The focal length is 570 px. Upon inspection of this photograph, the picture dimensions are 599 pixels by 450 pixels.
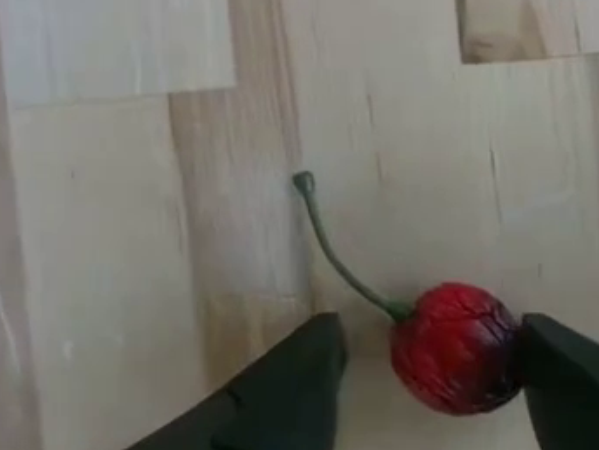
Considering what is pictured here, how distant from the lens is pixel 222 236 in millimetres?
115

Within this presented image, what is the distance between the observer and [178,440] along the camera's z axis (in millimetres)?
64

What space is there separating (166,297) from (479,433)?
68 millimetres

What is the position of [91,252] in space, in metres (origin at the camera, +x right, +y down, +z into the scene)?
(-0.040, 0.005, 0.118)

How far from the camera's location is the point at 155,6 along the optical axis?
116mm

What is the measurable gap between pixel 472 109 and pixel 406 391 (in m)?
0.058

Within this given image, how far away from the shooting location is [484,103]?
11.0 cm

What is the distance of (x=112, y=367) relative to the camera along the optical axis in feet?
0.384

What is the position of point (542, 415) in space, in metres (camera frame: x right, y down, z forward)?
(0.040, 0.031, 0.087)

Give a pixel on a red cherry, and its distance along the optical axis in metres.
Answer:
[455,347], 0.099 metres

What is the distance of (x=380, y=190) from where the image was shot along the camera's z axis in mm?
112

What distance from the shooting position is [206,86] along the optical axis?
4.53 inches

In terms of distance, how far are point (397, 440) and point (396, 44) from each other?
0.259ft

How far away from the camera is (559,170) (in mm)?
108

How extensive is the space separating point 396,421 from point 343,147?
0.183 ft
